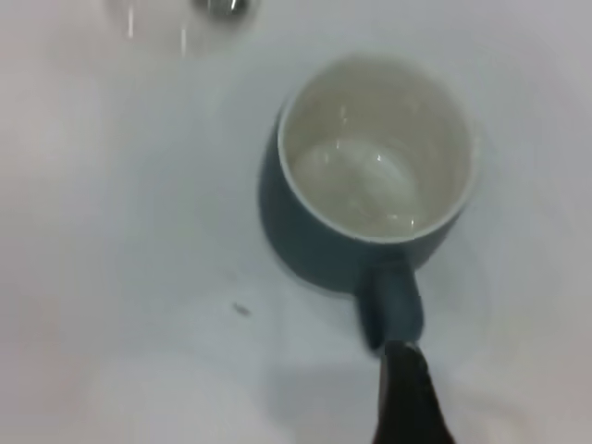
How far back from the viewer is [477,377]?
29.1cm

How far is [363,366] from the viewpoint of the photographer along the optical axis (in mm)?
291

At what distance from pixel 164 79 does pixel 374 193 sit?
13.7 centimetres

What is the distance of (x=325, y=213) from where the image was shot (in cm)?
30.6

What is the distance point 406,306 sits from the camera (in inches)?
9.33

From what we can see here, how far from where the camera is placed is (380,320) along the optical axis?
24.5 cm

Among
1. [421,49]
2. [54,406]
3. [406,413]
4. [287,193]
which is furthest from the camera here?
[421,49]

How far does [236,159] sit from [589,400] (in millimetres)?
224

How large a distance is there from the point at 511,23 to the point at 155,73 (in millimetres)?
216

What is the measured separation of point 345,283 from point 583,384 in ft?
0.452

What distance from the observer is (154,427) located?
0.925ft

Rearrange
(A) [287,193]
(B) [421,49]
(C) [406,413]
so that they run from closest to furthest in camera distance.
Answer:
(C) [406,413] → (A) [287,193] → (B) [421,49]

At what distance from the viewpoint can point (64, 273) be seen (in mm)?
296

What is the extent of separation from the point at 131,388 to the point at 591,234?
0.848 ft

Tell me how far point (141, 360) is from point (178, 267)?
5.0 cm

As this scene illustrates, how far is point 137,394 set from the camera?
11.22 inches

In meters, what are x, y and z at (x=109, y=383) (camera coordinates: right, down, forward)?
(-0.091, 0.079, 0.286)

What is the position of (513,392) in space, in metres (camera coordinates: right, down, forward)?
(0.114, 0.085, 0.290)

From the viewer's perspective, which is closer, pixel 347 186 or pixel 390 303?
pixel 390 303

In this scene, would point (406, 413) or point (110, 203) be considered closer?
point (406, 413)

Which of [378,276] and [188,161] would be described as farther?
[188,161]

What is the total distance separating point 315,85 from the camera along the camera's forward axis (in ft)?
0.772

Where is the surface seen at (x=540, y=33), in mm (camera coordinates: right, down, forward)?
(153, -118, 347)
